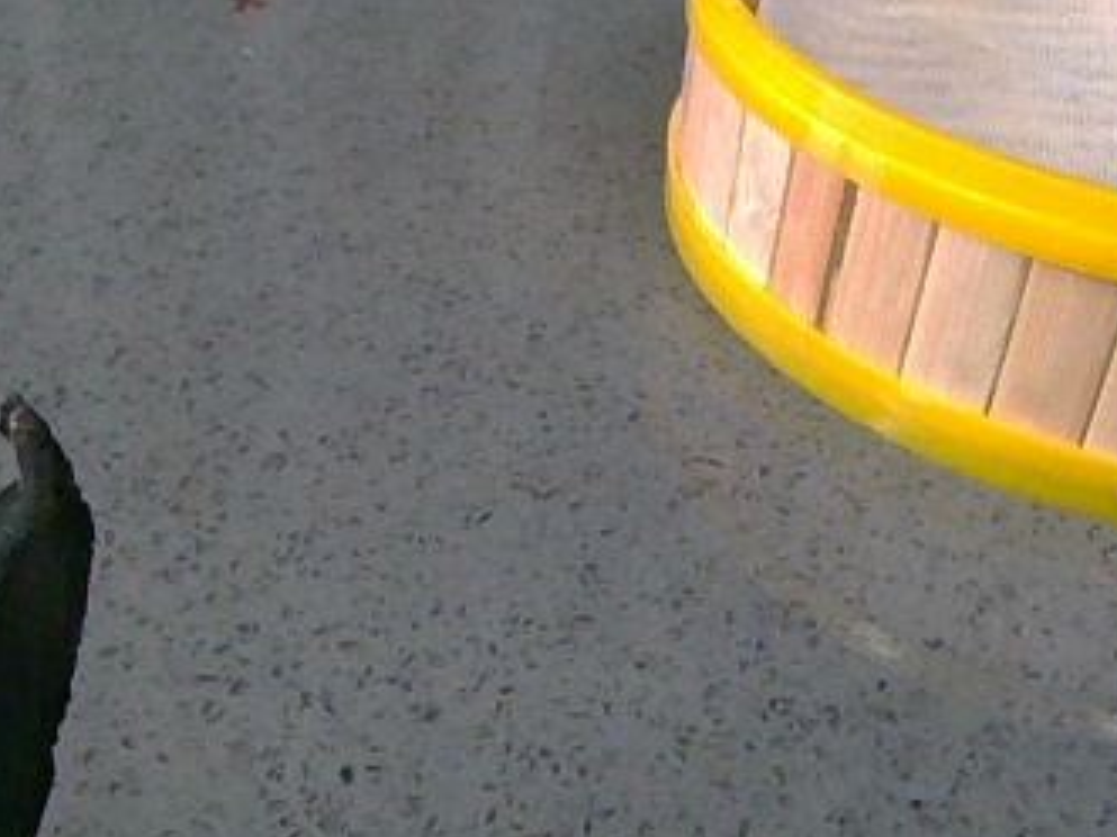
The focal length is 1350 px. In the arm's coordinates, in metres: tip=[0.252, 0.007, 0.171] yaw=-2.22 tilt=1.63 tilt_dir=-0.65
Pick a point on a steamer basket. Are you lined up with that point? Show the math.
Steamer basket: pixel (1084, 342)
Going straight down, the gripper lands: below the picture
Offset right in the picture ≈ 0.095 m
Offset up in the picture ≈ 0.126 m
Picture right, in the arm's axes = (cos(yaw), sin(yaw)) = (cos(-2.22), sin(-2.22)) = (-0.605, -0.797)
Picture up, in the arm's axes = (-sin(yaw), cos(yaw)) = (0.797, -0.605)
Move = offset right · picture right + offset up · picture up = 0.095 · (-0.605, -0.797) + 0.126 · (0.797, -0.605) = (0.043, -0.152) m
Goal = tip + move = (0.252, 0.007) + (0.043, -0.152) = (0.295, -0.145) m
Distance to move = √(0.043² + (-0.152)²) = 0.158 m
Lined up (within 0.02 m)? 0.158 ≥ 0.02, so no
